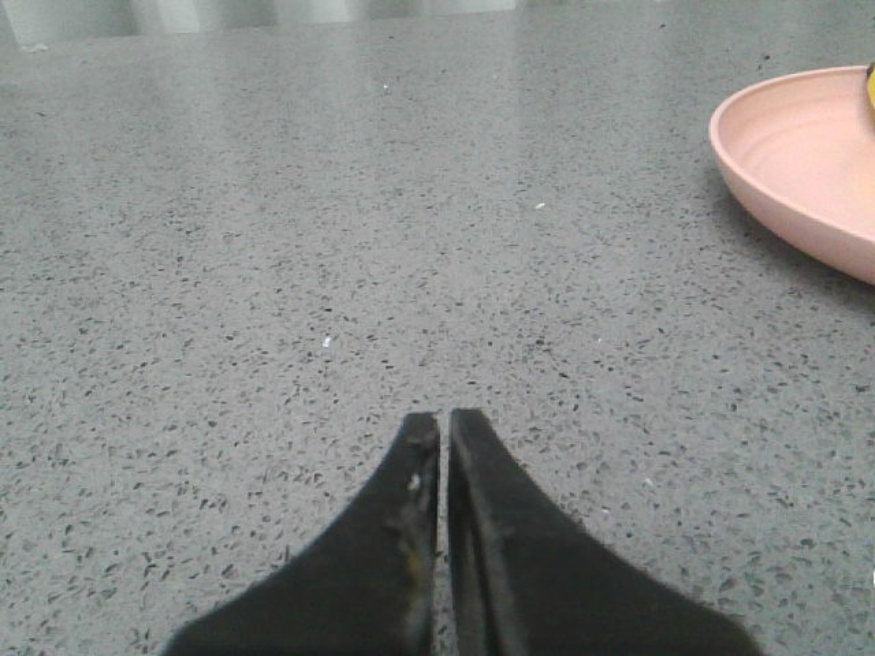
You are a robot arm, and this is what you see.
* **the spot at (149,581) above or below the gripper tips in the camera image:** below
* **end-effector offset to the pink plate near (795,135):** right 0.17 m, up 0.03 m, forward 0.22 m
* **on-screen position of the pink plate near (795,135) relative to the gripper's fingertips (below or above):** above
